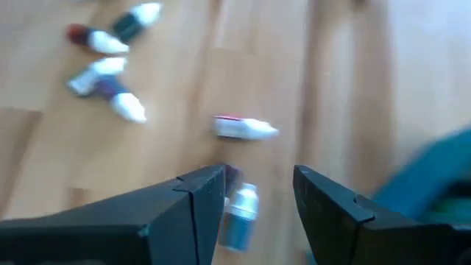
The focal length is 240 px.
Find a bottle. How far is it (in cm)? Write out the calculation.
Location: (92, 37)
Edges: (93, 50), (100, 31)
Apparent size = sqrt((100 - 93)**2 + (50 - 31)**2) = 20 px
Physical size ~ 1.8 cm
Distance from the camera = focal length * physical size / apparent size = 240 * 1.8 / 20 = 21.6 cm
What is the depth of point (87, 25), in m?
0.23
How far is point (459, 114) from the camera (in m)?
0.22
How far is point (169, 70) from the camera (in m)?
0.22
